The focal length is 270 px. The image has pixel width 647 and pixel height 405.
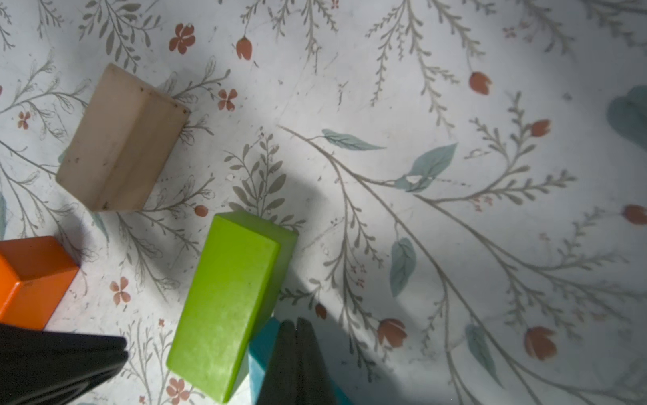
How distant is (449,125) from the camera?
119 millimetres

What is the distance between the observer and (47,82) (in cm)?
15.3

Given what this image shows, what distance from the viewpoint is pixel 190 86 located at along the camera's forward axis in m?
0.138

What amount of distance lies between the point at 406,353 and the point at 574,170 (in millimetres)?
94

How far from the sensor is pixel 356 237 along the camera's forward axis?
0.408ft

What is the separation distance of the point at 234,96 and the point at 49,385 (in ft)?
0.406

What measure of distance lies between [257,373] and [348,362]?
0.043 meters

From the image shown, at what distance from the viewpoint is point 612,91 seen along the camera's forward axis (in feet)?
0.365

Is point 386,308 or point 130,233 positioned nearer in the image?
point 386,308

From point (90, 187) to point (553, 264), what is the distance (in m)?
0.196

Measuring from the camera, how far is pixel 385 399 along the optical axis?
0.122 meters

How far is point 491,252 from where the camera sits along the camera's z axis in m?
0.117

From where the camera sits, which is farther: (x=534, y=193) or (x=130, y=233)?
(x=130, y=233)

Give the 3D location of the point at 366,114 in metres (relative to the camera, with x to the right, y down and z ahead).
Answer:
(0.019, -0.038, 0.124)

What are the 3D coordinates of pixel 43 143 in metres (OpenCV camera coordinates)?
(-0.179, -0.035, 0.153)

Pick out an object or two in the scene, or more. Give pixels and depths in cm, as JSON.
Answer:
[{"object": "central green block", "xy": [230, 301], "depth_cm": 10.2}, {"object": "tan block", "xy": [121, 143], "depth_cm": 11.2}]

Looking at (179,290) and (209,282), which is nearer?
(209,282)

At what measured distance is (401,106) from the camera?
0.122 metres
